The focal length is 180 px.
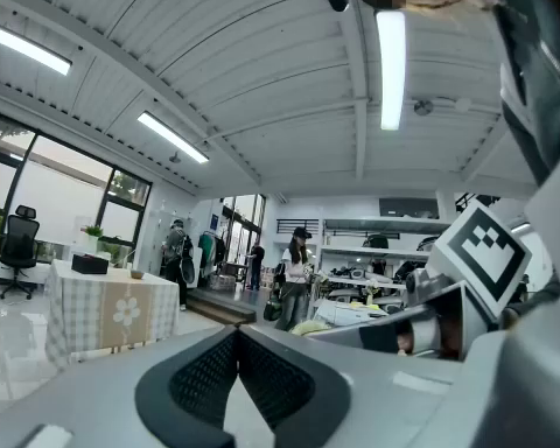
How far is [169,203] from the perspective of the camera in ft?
11.975

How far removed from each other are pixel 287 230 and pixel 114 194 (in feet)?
17.694

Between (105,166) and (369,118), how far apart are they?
14.655 ft

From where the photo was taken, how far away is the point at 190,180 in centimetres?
399.8

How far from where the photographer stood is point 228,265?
17.054 feet

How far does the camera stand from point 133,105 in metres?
1.685

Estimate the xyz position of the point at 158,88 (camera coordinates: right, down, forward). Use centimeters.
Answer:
(-124.4, -158.4, 142.0)

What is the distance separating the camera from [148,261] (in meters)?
2.667

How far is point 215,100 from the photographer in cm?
188.6

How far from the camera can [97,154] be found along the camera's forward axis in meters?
2.130

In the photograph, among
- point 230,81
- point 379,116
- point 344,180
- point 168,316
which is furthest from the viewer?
point 344,180

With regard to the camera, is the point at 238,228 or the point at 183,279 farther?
the point at 238,228

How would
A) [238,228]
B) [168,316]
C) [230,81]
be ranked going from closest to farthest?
[168,316], [230,81], [238,228]

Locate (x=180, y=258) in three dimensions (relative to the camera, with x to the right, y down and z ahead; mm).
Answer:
(-1636, 559, 2562)

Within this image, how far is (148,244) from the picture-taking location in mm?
2785

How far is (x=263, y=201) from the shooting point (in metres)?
6.619

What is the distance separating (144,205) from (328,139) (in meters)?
3.838

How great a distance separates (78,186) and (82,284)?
10.184 ft

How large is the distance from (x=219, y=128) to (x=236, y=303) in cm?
315.3

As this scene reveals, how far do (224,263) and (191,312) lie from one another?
94.92 inches

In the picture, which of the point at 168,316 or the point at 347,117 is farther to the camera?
the point at 347,117

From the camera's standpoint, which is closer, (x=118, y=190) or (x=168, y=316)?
(x=168, y=316)

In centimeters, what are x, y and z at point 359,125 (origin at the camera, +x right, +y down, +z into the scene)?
(95.6, -113.9, 193.5)
